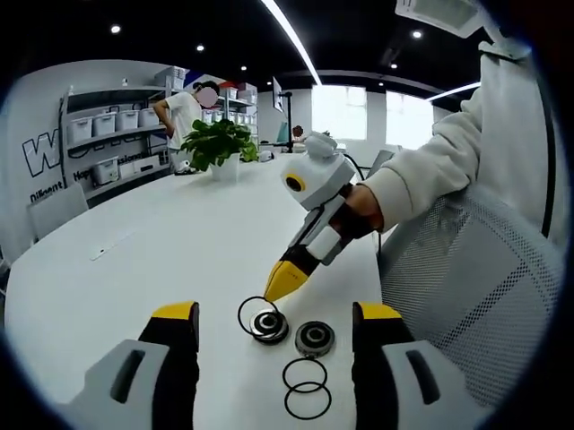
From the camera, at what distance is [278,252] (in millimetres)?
345

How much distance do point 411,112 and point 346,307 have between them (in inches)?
237.15

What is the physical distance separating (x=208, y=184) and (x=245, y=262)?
1.986 ft

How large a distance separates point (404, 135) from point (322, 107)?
2552 mm

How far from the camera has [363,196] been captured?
0.693 feet

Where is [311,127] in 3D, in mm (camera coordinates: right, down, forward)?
(840, -2686, 5123)

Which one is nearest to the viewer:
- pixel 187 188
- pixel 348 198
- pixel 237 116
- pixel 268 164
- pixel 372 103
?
pixel 348 198

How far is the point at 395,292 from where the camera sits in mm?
249

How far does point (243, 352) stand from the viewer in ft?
0.547

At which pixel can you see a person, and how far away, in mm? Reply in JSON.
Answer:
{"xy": [184, 121], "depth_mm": 1358}

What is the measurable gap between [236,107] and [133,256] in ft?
14.463

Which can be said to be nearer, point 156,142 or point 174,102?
point 174,102

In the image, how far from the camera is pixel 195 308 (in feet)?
0.312

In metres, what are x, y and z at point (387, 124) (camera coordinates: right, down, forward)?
(2.967, -2.649, 4.308)

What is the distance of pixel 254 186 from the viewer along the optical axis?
0.741m

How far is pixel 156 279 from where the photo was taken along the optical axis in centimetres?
25.9

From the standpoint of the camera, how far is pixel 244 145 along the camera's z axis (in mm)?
796

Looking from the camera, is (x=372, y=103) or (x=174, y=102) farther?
(x=372, y=103)
